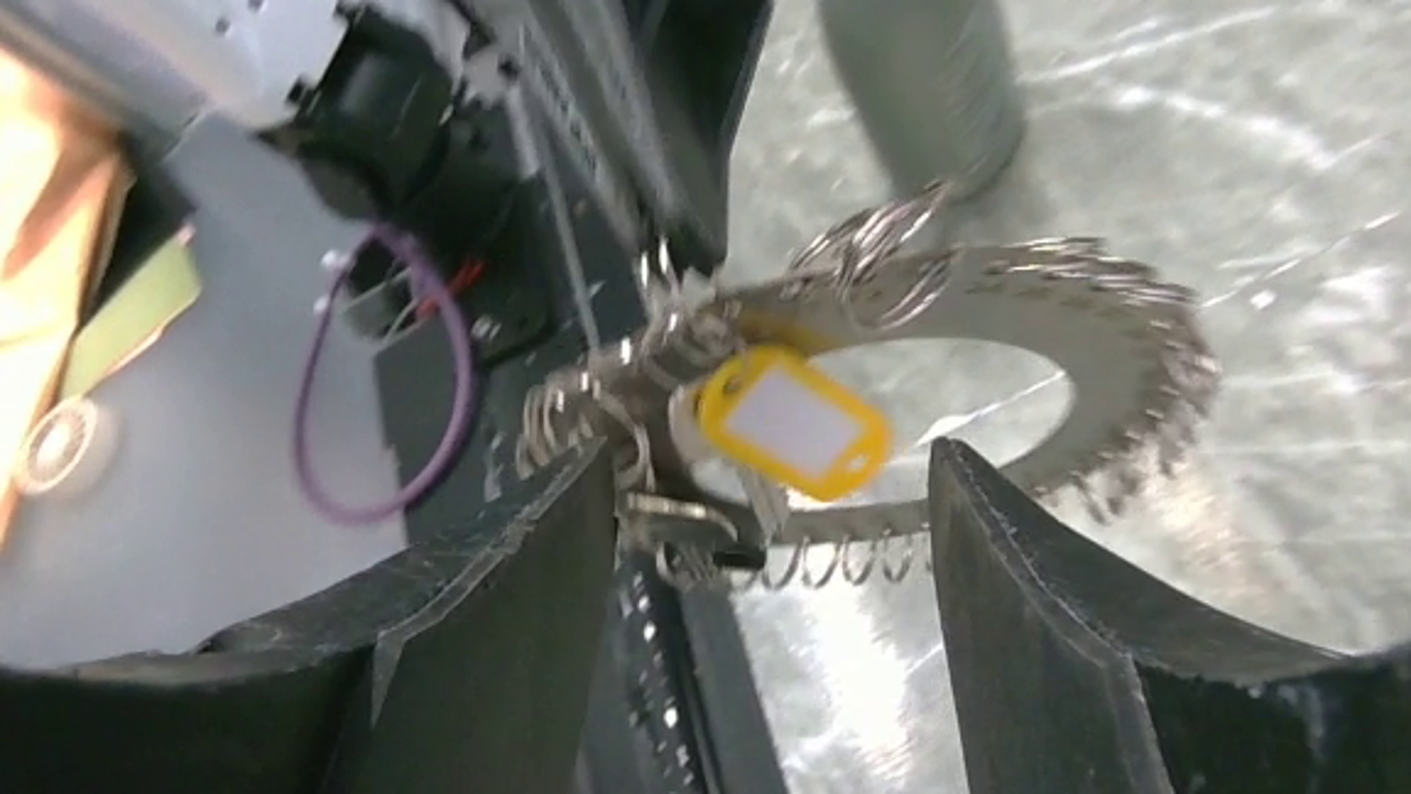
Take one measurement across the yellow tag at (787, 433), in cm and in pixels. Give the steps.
Real size ≈ 2.0 cm
Opposite edges: (760, 472), (827, 378)
Apparent size = √((827 − 760)² + (472 − 378)²) = 115 px
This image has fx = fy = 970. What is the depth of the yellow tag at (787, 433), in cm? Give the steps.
Distance = focal length × real size / apparent size = 970 × 2.0 / 115 = 16.9 cm
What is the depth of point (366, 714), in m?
0.066
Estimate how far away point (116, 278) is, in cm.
68.0
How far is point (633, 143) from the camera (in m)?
0.141
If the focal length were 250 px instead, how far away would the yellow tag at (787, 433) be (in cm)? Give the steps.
Distance = focal length × real size / apparent size = 250 × 2.0 / 115 = 4.3 cm
